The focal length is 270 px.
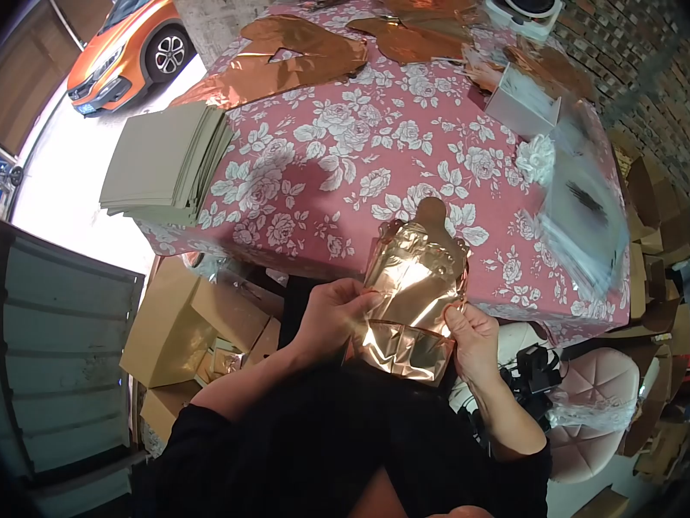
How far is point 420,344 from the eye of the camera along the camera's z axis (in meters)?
0.31

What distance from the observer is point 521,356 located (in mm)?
575

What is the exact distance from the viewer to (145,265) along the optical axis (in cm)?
126.9

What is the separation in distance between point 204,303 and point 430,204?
78.5cm

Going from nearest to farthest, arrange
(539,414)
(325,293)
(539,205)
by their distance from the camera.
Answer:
(325,293), (539,205), (539,414)

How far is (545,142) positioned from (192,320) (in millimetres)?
1158

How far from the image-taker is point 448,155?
1.171ft

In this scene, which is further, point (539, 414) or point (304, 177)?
point (539, 414)

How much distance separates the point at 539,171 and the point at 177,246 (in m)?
0.70

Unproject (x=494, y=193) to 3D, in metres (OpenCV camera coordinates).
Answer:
(0.224, -0.097, 0.342)

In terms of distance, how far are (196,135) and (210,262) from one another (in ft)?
1.46

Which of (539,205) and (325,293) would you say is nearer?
(325,293)

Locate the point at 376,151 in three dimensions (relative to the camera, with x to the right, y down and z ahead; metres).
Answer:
(0.046, -0.156, 0.361)

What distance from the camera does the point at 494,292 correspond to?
312 mm

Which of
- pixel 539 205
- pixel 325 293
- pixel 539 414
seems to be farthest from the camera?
pixel 539 414

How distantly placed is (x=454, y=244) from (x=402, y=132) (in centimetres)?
18.9

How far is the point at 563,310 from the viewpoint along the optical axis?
0.30m

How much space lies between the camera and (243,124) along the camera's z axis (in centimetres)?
37.8

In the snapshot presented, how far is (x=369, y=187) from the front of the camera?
1.144 feet

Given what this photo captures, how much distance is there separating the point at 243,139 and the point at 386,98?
0.803 feet

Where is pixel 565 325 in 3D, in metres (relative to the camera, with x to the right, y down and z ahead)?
(0.516, 0.164, 0.448)

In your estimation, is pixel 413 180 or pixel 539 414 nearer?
pixel 413 180

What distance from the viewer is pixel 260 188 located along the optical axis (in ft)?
1.16
